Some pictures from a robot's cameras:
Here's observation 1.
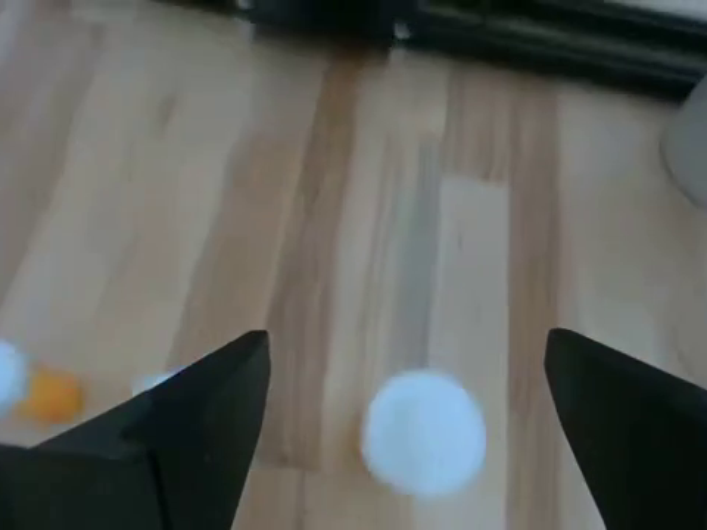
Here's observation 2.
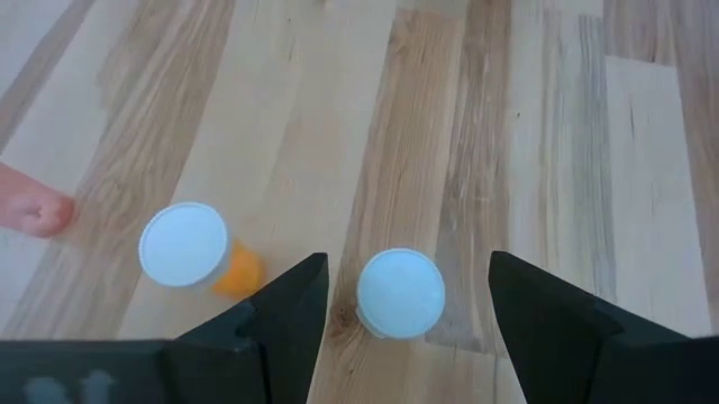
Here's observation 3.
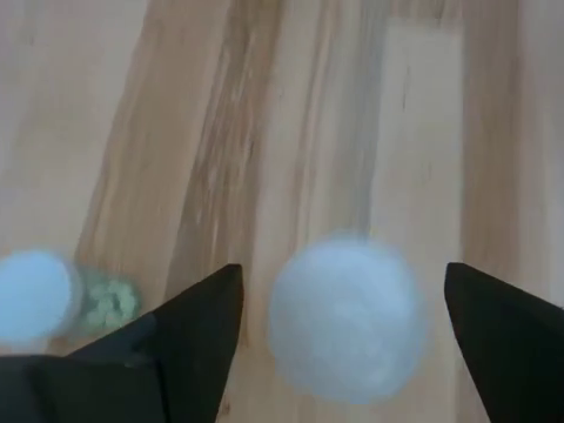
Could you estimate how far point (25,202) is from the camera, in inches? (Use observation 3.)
7.0 inches

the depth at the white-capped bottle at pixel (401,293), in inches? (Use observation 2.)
4.2 inches

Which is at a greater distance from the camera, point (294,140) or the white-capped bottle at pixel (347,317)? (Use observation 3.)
point (294,140)

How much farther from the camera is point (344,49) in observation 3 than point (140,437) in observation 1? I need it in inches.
5.7 inches

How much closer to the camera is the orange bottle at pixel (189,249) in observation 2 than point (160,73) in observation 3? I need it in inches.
3.6 inches

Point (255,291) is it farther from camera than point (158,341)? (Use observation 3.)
yes

